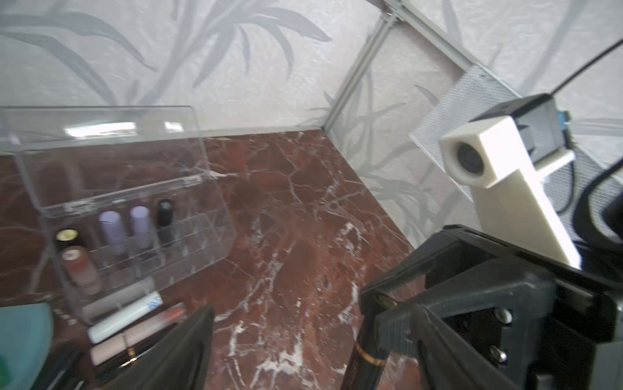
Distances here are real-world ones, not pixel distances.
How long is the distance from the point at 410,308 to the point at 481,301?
0.034 m

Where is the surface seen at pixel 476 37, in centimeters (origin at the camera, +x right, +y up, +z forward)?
(38.4, 33.8, 50.2)

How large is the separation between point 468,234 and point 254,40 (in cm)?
50.2

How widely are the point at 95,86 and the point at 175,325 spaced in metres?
0.376

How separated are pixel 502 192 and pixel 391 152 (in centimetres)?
60.9

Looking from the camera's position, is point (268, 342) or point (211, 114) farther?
point (211, 114)

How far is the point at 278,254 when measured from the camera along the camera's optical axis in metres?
0.423

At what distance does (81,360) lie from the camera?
240mm

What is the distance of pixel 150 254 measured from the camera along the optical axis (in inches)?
12.61

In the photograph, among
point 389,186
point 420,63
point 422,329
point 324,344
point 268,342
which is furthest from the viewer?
point 389,186

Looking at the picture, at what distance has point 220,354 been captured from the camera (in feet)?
0.975

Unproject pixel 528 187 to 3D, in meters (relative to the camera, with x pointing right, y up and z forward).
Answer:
(0.113, 0.003, 0.112)

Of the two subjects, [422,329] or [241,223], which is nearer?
[422,329]

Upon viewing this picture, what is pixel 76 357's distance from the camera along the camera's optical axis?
23.0 centimetres

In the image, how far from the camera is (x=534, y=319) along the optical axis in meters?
0.107

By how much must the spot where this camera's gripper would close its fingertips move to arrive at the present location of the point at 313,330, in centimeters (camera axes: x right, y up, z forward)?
(0.6, -16.8, 27.9)

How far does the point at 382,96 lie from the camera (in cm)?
68.3

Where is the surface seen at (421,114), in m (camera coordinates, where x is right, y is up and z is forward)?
(0.315, 0.210, 0.620)

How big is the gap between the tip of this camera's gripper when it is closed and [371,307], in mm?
61

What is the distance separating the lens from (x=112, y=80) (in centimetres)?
36.3

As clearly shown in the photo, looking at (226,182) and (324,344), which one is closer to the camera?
(324,344)

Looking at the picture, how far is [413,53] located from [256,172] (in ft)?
1.704

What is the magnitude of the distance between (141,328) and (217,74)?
0.437 meters

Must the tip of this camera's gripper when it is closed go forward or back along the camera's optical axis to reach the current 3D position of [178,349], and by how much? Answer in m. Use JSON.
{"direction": "back", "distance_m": 0.023}

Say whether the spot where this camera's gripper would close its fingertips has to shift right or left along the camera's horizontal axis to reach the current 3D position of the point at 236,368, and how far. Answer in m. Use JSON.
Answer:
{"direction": "left", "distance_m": 0.101}

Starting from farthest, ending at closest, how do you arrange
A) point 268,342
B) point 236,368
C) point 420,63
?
1. point 420,63
2. point 268,342
3. point 236,368

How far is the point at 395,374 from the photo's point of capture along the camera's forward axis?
0.397 m
